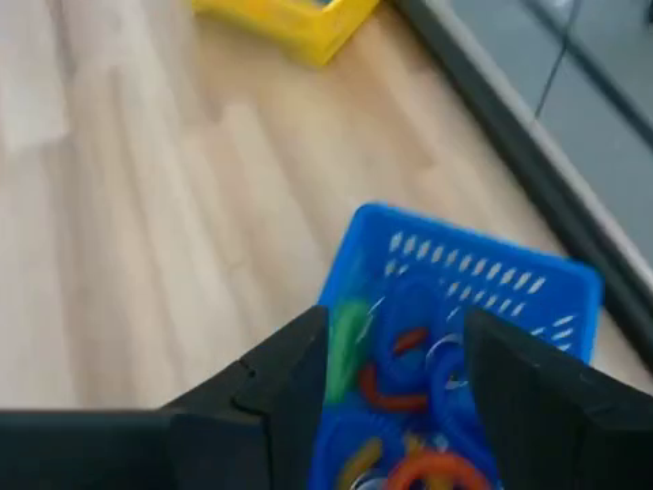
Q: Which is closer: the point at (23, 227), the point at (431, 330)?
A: The point at (431, 330)
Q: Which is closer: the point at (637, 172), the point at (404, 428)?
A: The point at (404, 428)
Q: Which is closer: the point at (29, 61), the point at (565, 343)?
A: The point at (565, 343)
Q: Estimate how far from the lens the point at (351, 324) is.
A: 199 mm
